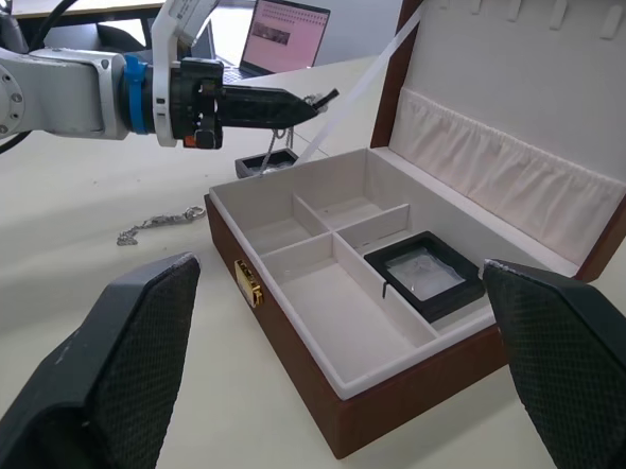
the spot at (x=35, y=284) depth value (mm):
338
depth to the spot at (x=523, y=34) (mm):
281
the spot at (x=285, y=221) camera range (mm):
389
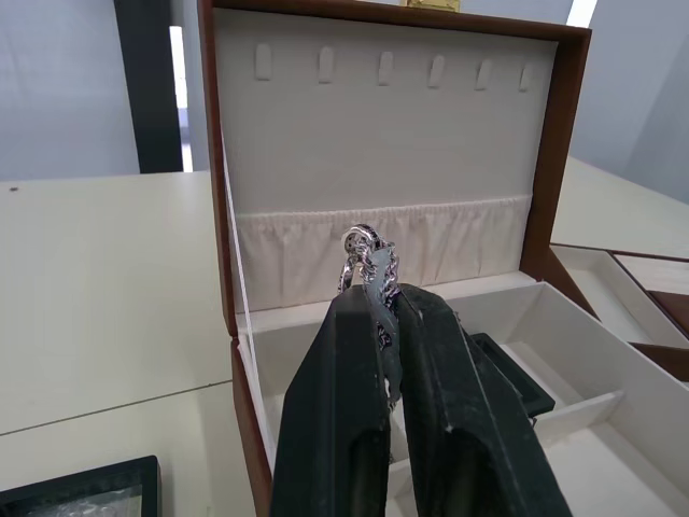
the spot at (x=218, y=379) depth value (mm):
272
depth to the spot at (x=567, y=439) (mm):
244
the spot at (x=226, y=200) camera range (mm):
221
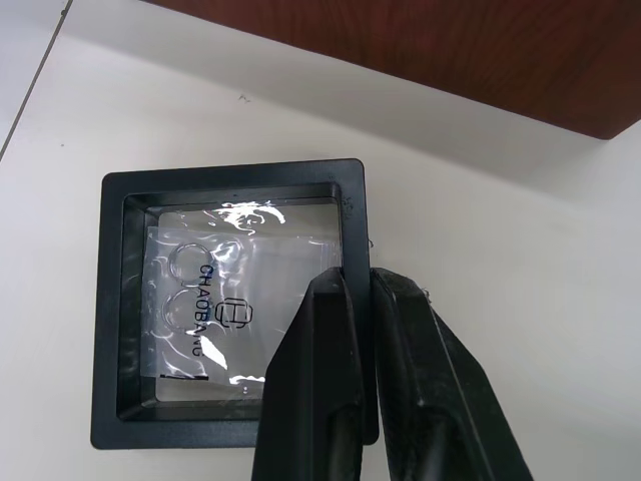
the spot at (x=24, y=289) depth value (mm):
126
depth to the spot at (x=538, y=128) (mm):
113
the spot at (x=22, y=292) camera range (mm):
126
